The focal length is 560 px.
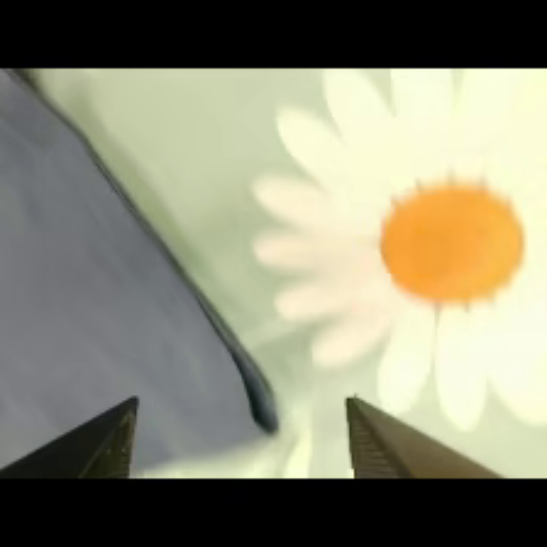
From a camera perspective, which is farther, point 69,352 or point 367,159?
point 69,352

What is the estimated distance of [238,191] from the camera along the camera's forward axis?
199 millimetres

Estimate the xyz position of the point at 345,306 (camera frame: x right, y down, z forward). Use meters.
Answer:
(0.038, 0.001, 0.197)

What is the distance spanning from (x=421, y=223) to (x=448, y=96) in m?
0.037

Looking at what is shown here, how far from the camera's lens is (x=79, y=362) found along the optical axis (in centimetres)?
27.0

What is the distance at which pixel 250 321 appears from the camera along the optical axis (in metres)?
0.217

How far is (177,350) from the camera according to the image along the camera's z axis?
0.240 metres

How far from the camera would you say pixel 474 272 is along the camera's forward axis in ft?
0.571

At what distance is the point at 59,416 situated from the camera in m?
0.294

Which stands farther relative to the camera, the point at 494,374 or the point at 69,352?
the point at 69,352

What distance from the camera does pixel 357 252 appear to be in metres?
0.187

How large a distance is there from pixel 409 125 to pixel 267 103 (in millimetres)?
46

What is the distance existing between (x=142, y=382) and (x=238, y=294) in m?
0.072

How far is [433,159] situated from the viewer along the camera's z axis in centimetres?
16.6

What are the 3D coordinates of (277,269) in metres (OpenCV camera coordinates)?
(0.014, -0.012, 0.203)

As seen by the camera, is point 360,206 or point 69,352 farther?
point 69,352

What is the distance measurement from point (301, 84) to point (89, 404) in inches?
7.26

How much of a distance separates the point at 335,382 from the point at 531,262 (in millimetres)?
79

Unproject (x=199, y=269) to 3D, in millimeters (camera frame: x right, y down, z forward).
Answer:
(-15, -13, 218)

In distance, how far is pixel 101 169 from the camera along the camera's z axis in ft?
0.718

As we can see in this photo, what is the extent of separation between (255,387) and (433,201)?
10.2 cm
